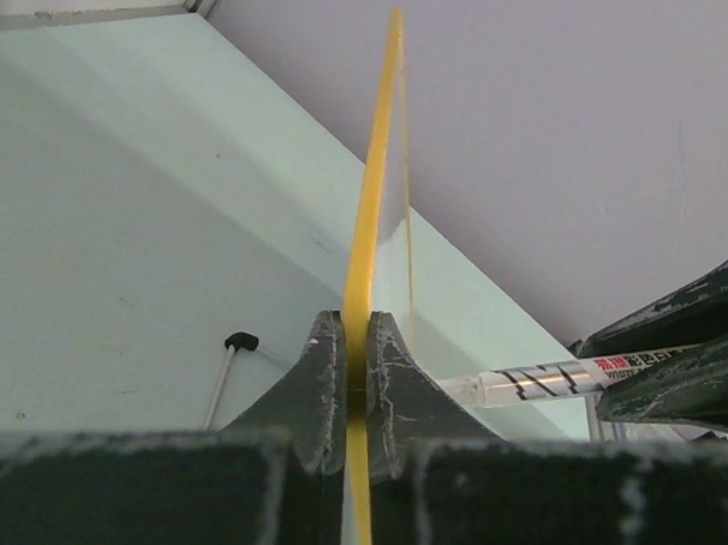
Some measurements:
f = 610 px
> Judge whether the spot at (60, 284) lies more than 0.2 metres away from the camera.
Yep.
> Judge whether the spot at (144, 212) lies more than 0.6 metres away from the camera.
Nope.
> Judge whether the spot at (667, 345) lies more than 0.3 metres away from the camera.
Nope.
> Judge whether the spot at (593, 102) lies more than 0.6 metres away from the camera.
Yep.
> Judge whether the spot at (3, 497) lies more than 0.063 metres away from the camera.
Nope.
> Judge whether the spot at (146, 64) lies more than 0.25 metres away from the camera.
Yep.
